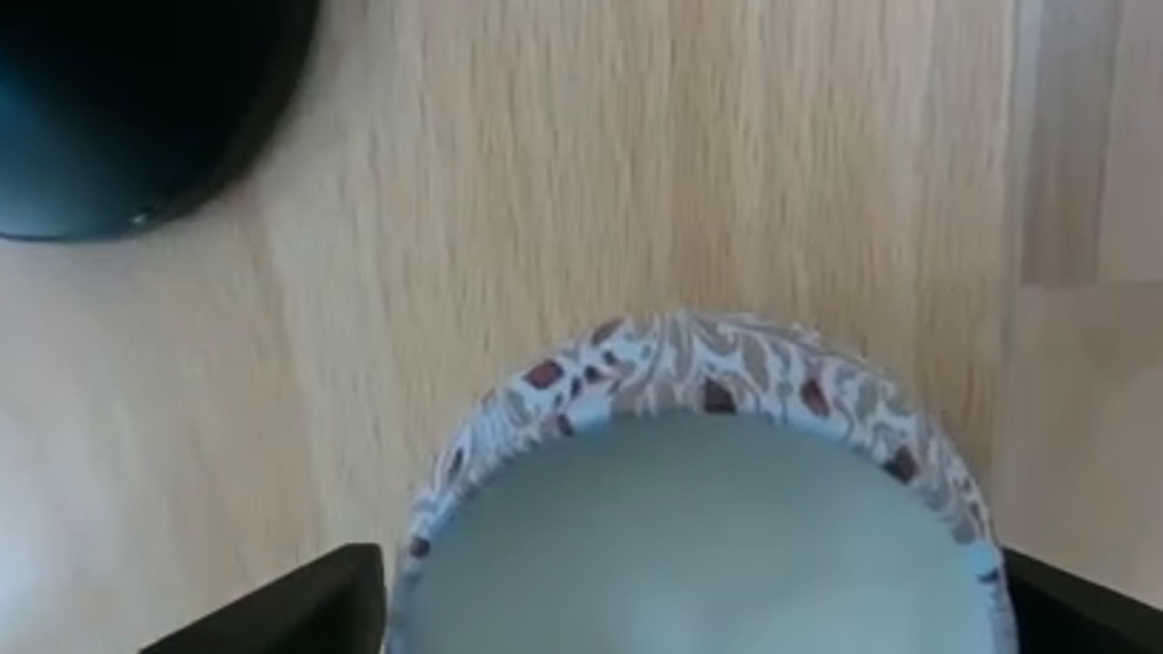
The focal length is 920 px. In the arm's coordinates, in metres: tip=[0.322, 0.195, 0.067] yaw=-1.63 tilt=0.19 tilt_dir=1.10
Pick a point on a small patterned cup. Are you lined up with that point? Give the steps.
Small patterned cup: pixel (700, 618)
Where the gripper would land: (681, 583)
Error right in the image ≈ 0.003 m
Error up in the image ≈ 0.005 m, after correcting for the viewing angle (in raw pixels, the point is below the landing spot)
Image right, in the arm's axes = (cos(yaw), sin(yaw)) = (cos(-1.63), sin(-1.63)) = (-0.059, -0.998)
Image up, in the arm's axes = (-sin(yaw), cos(yaw)) = (0.998, -0.059)
Move = error right × image right + error up × image up = 0.003 × (-0.059, -0.998) + 0.005 × (0.998, -0.059) = (0.005, -0.003) m
Target = tip + move = (0.322, 0.195) + (0.005, -0.003) = (0.327, 0.192) m
Distance to move = √(0.005² + (-0.003)²) = 0.006 m
Lined up (within 0.02 m)? 0.006 < 0.02, so yes
